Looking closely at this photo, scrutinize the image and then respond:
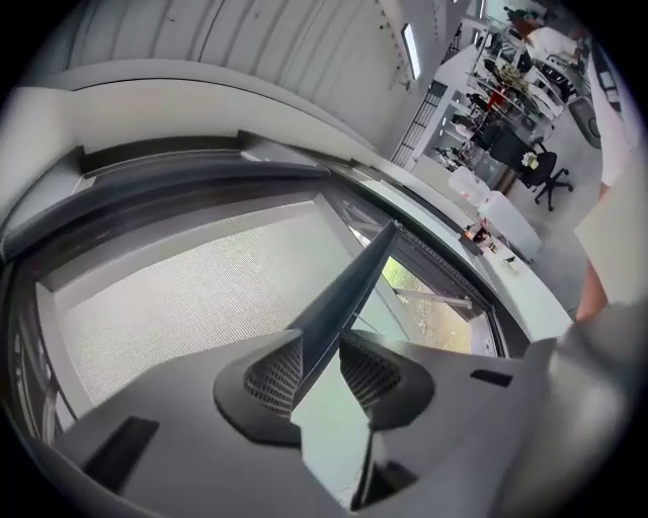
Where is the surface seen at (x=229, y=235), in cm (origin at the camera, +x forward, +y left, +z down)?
(31.8, 21.3, -5.2)

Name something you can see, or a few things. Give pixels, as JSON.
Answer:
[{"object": "blind", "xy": [173, 323]}]

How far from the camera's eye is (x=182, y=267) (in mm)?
228

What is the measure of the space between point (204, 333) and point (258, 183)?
0.33 metres

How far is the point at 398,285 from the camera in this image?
21.83 inches

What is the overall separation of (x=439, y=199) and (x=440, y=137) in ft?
10.56

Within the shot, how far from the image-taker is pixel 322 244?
0.51m

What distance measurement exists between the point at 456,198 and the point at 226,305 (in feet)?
10.74

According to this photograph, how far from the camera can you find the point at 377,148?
9.444ft

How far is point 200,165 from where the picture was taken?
20.3 cm

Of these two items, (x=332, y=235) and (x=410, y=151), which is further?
(x=410, y=151)

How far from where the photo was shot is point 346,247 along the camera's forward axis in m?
0.58

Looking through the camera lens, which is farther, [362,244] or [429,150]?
[429,150]

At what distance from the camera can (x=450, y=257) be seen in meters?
0.42

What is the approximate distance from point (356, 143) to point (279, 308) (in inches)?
93.50

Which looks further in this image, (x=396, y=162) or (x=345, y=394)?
(x=396, y=162)

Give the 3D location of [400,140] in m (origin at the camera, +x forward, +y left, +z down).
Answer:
(3.409, -2.209, -3.345)

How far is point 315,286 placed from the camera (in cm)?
40.6
